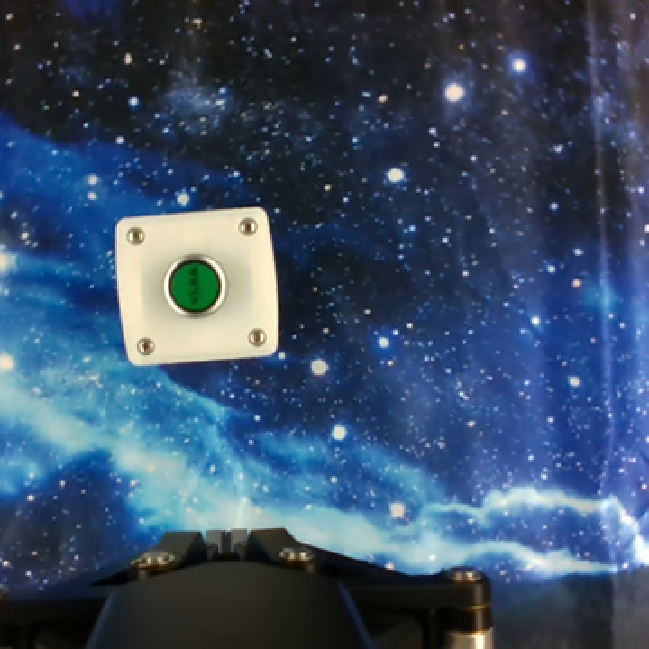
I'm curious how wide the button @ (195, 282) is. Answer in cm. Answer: It's about 2.5 cm across.
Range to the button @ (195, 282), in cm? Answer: About 36.4 cm from the camera.
